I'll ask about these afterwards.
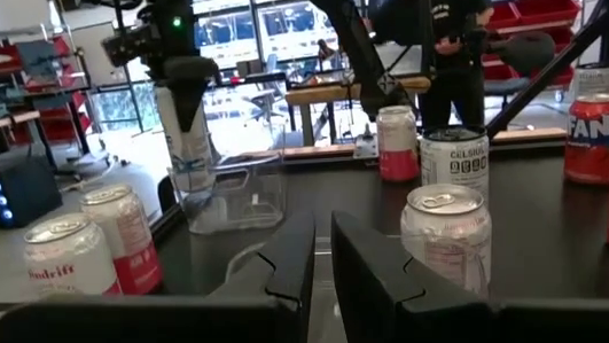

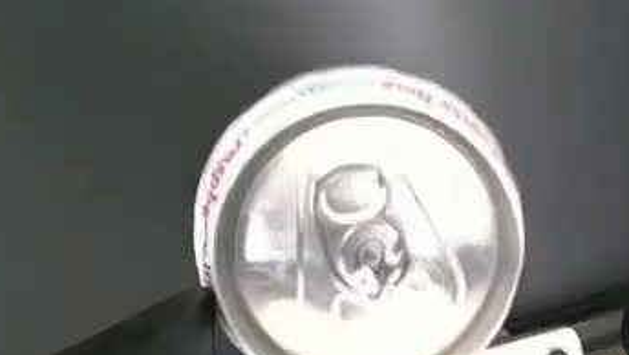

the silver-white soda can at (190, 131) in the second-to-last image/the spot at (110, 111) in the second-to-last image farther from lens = spot at (110, 111) in the second-to-last image
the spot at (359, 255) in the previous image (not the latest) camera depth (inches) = 3
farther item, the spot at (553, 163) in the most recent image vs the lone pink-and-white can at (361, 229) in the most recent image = spot at (553, 163) in the most recent image
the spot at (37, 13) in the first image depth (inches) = 193
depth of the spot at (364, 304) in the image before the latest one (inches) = 3
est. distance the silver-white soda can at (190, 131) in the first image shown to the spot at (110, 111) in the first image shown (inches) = 196
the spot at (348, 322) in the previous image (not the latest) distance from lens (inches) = 3
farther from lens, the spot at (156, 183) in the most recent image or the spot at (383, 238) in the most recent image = spot at (156, 183) in the most recent image
